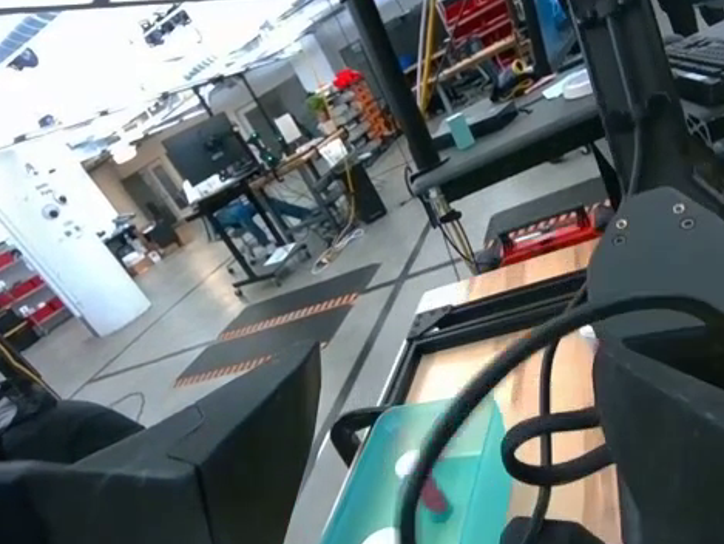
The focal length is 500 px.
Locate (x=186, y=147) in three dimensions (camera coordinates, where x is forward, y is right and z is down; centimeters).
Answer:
(403.9, -135.8, -96.7)

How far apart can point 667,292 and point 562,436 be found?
0.293 metres

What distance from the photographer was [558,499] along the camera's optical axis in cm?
38.2

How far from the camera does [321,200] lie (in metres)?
4.627

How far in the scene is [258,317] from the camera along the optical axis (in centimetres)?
395.8

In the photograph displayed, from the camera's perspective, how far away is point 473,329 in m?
0.631

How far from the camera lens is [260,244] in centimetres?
476.6

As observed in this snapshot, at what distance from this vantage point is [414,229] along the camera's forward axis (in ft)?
12.803

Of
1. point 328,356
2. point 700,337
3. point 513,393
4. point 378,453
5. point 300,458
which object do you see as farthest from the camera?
point 328,356

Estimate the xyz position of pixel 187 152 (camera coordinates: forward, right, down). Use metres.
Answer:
(4.048, -1.349, -0.934)

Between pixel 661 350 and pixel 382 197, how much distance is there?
189.00 inches

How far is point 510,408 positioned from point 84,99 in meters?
5.780

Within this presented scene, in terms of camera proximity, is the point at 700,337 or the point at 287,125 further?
the point at 287,125

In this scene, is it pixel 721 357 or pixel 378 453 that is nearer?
pixel 721 357

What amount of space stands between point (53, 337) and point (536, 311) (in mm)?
6632

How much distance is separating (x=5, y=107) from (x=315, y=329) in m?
3.818

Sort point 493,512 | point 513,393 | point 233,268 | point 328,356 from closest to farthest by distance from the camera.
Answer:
point 493,512 < point 513,393 < point 328,356 < point 233,268

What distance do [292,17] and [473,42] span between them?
1913mm

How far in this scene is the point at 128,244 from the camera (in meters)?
5.834

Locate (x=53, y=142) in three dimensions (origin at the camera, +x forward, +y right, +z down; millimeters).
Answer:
(5217, -3023, -1270)

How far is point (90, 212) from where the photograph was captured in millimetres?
5399

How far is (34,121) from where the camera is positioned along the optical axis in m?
5.033

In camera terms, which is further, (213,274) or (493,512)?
(213,274)
